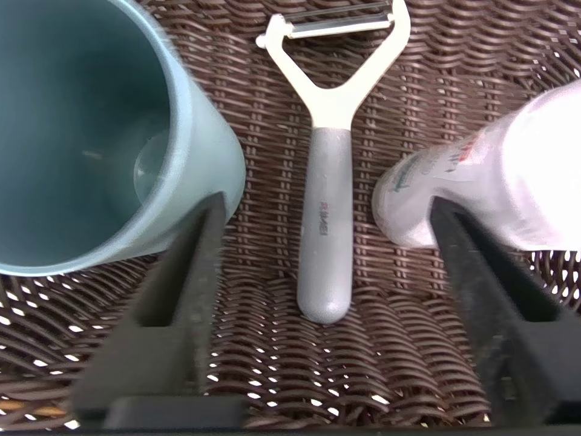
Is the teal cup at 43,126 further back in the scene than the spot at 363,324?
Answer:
Nope
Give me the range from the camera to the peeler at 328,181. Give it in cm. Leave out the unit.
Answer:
17.5
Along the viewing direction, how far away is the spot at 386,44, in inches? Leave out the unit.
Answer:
7.1
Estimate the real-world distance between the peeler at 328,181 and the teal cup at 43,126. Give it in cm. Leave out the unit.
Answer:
10.9
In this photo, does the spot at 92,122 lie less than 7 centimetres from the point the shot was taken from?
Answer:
Nope
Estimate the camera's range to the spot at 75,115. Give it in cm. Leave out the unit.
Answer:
13.7
